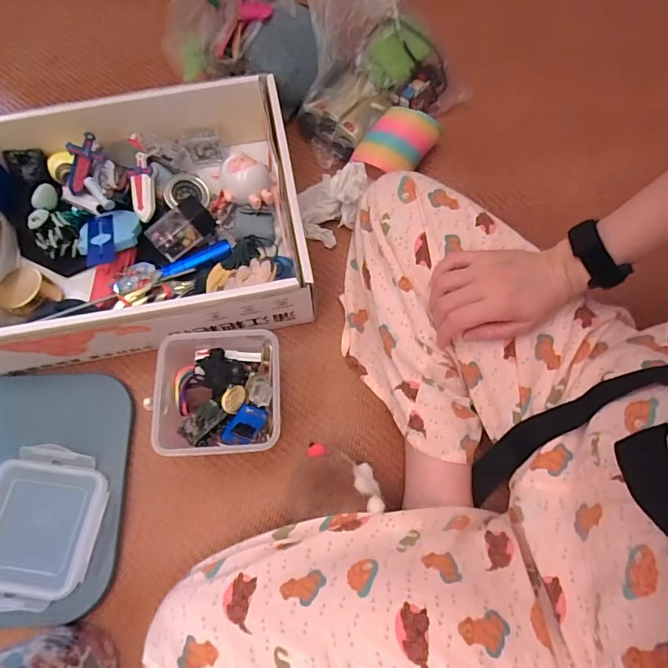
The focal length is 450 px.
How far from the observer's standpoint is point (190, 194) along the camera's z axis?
598 millimetres

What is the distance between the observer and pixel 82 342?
488 millimetres

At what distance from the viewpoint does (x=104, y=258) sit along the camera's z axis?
0.55m

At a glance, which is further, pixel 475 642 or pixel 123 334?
pixel 123 334

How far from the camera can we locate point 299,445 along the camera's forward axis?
51.0 centimetres

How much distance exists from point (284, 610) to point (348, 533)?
8.1 centimetres

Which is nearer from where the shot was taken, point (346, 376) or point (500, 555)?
point (500, 555)

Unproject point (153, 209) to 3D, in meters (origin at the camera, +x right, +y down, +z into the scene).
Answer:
(-0.231, -0.160, 0.575)

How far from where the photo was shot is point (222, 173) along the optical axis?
22.45 inches

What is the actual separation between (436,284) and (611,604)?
0.905 ft

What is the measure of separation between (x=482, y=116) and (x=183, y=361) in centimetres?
58.0

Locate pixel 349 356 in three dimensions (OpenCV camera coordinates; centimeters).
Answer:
(1.8, 2.7, 53.8)

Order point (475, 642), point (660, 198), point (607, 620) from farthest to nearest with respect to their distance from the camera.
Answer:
point (660, 198) → point (475, 642) → point (607, 620)

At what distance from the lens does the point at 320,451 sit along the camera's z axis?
17.85 inches

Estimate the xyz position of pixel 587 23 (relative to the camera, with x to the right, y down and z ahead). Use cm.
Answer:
(41.8, -51.2, 73.8)

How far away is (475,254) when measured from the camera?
430mm

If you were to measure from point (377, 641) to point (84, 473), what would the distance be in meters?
0.35

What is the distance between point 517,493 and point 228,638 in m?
0.27

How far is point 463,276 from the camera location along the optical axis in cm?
42.4

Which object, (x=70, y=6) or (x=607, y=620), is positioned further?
(x=70, y=6)

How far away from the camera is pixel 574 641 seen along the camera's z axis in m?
0.31

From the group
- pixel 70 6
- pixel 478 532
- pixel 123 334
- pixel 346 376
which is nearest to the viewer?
pixel 478 532

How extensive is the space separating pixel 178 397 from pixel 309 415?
0.486 feet
